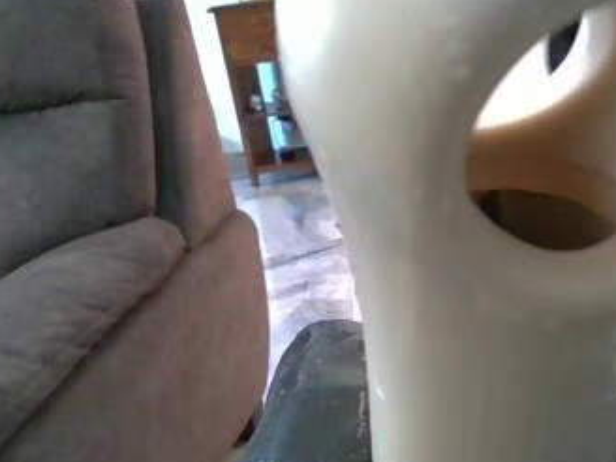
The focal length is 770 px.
**Question:** What's the distance to point x=113, y=391 from the camera position in cm? Roughly is fine.
**Answer:** About 94 centimeters.

**Question:** What's the distance to point x=365, y=74 from the camera position in cm? Roughly is fine.
**Answer:** About 6 centimeters.

**Question:** What's the distance to point x=412, y=4 from the camera position in cm? Roughly is fine.
**Answer:** About 6 centimeters.

**Question:** What's the distance to point x=483, y=96 from the camera position in cm? Roughly is fine.
**Answer:** About 6 centimeters.

**Question:** What's the distance to point x=539, y=42 from the camera position in cm? Roughly is fine.
**Answer:** About 6 centimeters.

**Question:** What's the distance to point x=551, y=190 from the camera position in cm? Roughly is fine.
**Answer:** About 6 centimeters.

**Question:** How much is the distance from point x=462, y=49 to point x=113, y=391 in cm? Roughly is fine.
**Answer:** About 93 centimeters.

